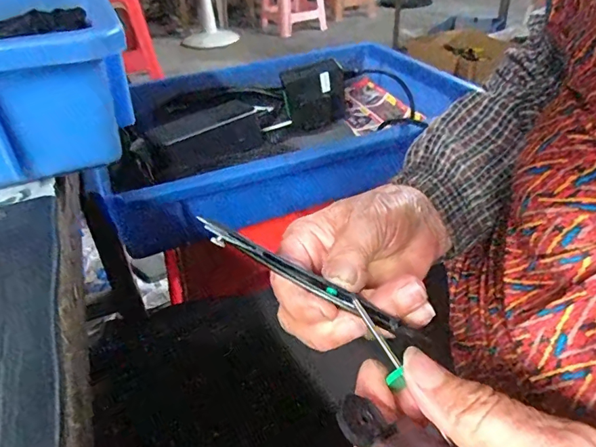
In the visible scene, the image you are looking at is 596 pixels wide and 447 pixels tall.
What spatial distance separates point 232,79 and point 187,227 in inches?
11.53

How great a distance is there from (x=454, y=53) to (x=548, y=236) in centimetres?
222.0

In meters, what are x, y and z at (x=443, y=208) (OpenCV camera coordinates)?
(0.091, -0.009, 0.283)

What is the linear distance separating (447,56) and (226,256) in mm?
2029

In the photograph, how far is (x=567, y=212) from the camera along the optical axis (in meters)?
0.185

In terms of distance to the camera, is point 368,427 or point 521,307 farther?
point 521,307

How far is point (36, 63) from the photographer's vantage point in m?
0.214

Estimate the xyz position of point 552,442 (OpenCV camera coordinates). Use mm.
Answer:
(70, 60, 125)

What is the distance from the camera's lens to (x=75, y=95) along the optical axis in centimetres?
23.8

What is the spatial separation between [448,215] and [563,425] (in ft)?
0.553

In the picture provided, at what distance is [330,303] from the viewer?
0.202 metres

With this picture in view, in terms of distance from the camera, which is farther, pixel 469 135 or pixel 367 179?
pixel 367 179

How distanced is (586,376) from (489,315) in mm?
79

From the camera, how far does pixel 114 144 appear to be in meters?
0.267

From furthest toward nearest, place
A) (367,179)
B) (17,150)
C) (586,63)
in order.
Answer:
(367,179)
(17,150)
(586,63)

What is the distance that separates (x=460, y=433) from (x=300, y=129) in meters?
0.508

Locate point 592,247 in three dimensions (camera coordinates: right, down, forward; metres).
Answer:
(0.115, 0.009, 0.176)

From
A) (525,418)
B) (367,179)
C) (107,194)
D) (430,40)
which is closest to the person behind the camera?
(525,418)

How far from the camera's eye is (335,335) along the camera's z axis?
0.205 meters

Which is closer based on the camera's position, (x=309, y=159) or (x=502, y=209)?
(x=502, y=209)

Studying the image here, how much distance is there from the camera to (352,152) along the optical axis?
433mm

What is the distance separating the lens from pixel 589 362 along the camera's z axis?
0.606 ft

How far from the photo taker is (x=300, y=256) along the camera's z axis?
0.778 feet
